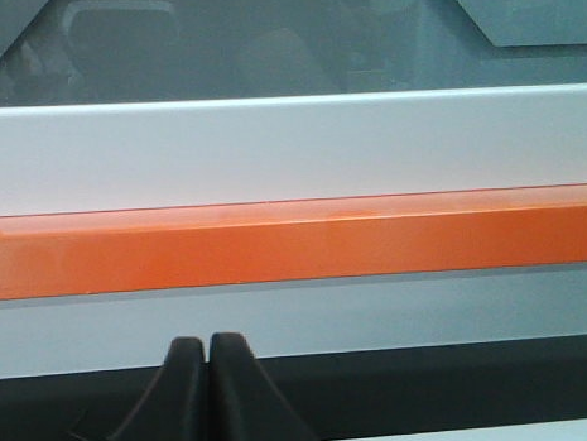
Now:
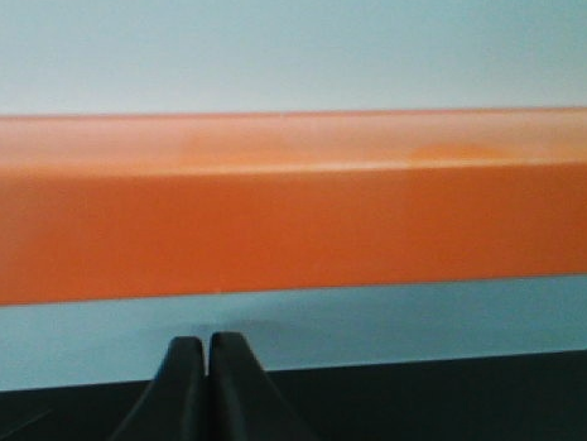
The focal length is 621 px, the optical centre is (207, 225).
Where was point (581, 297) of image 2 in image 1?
[478, 298]
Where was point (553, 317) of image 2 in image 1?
[464, 313]
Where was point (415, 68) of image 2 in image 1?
[352, 167]
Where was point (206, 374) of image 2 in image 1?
on the gripper
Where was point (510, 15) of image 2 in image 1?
[396, 140]
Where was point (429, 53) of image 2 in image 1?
[358, 160]
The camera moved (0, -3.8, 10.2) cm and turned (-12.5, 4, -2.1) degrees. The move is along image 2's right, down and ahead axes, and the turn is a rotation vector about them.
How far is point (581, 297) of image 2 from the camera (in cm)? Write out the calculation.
In image 1: (478, 298)
Lens distortion: small
Corrected for the turn = (478, 298) rotated by (12.5, -4, 2.1) degrees = (427, 171)
Parallax in x = 427 - 581 = -154 px
Pixels from centre = 427 - 207 = 220 px
Depth = (focal length * move right - pixels from centre * move ahead) / parallax = (621 * 0 - 220 * 10.2) / (-154) = (0 - 2244) / (-154) = -2244 / (-154) = 14.6 cm
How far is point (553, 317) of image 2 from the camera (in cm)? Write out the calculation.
In image 1: (464, 313)
Lens distortion: small
Corrected for the turn = (464, 313) rotated by (12.5, -4, 2.1) degrees = (412, 185)
Parallax in x = 412 - 553 = -141 px
Pixels from centre = 412 - 207 = 205 px
Depth = (focal length * move right - pixels from centre * move ahead) / parallax = (621 * 0 - 205 * 10.2) / (-141) = (0 - 2091) / (-141) = -2091 / (-141) = 14.8 cm
